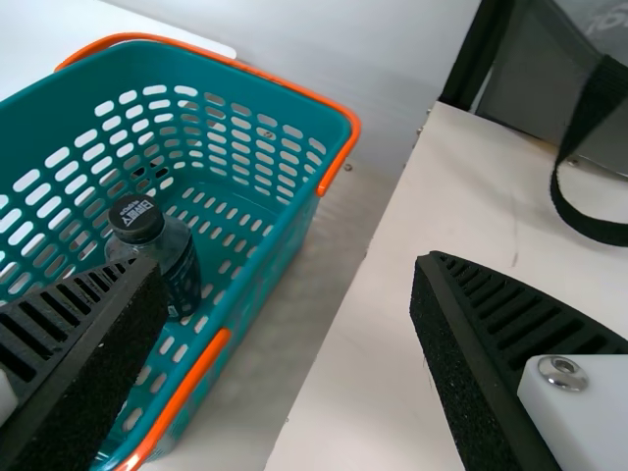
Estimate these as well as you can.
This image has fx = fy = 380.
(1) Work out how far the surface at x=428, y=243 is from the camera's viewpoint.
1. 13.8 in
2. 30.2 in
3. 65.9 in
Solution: 1.
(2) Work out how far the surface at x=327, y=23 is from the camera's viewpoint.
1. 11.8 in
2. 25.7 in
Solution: 2.
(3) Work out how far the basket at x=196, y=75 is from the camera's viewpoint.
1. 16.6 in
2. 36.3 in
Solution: 1.
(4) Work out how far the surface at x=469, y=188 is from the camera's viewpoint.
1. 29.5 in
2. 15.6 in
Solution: 2.
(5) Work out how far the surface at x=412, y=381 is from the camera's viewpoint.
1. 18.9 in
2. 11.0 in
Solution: 2.
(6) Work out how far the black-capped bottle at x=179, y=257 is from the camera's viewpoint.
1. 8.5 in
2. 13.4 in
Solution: 2.
